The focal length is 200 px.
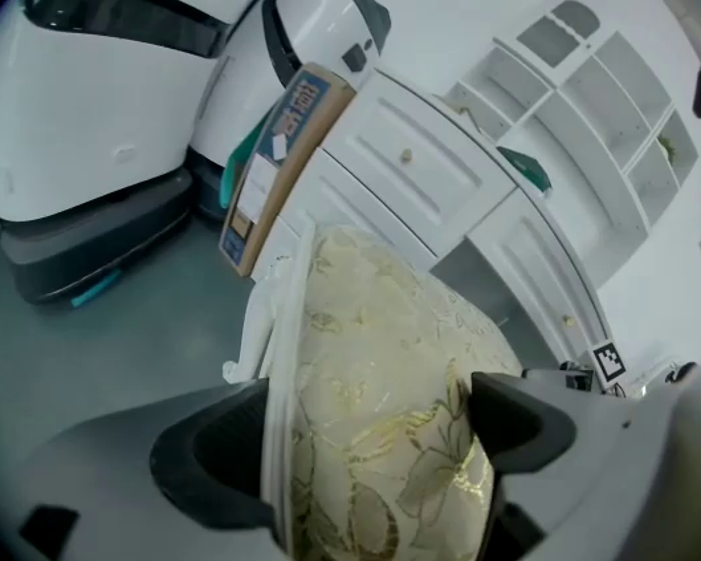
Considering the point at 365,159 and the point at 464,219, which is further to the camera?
the point at 365,159

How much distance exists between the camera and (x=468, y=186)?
0.330 m

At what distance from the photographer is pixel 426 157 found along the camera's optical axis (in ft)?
1.136

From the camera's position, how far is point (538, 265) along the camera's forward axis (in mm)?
310

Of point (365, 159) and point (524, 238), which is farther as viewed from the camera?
point (365, 159)

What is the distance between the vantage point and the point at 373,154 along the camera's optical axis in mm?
389

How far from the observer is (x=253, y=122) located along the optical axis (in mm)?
482

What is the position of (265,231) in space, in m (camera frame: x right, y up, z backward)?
(-0.263, 0.150, -0.591)

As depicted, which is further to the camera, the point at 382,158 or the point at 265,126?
the point at 265,126

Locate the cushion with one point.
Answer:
(374, 429)

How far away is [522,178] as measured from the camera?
0.906 feet

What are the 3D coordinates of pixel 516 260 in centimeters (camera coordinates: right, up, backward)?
(33.9, 4.1, -33.1)

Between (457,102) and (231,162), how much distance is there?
0.655 meters

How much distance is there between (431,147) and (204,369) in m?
0.766

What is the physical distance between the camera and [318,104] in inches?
14.66

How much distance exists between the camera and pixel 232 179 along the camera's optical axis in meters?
0.565

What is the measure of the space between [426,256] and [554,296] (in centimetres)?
30.9

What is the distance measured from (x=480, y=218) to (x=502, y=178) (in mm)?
91
